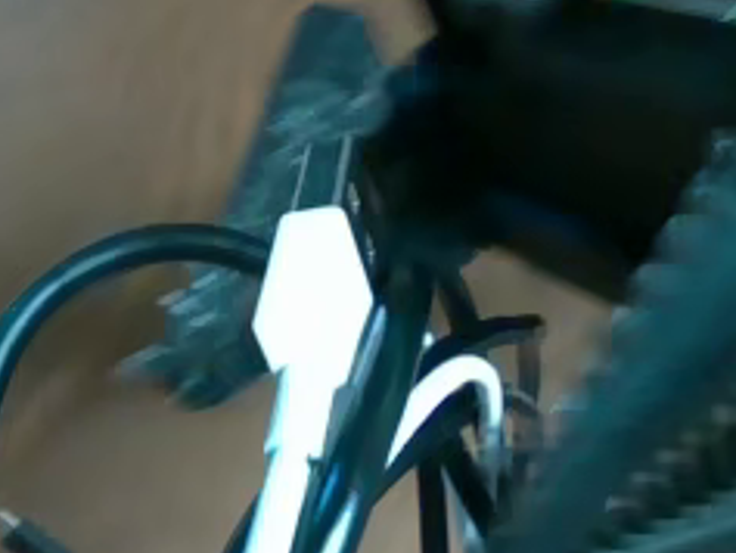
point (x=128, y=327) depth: 0.52 meters
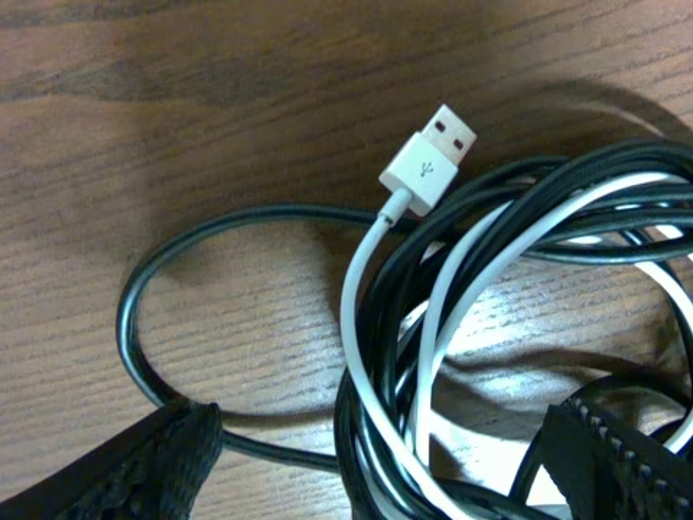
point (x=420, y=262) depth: 0.10 meters
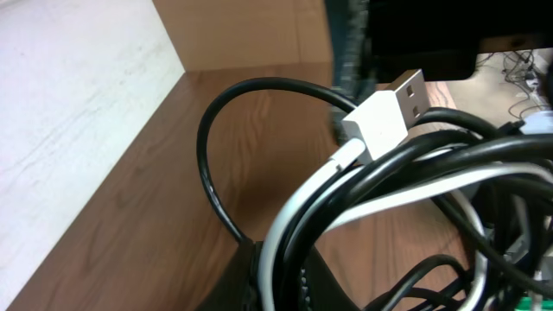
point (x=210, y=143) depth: 0.68 meters
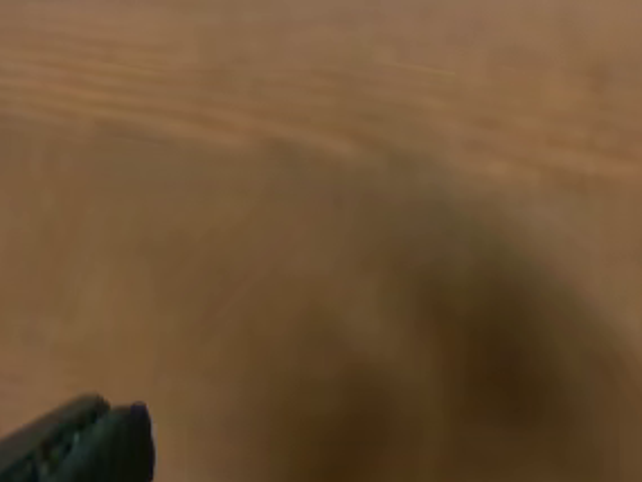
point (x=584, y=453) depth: 0.26 meters
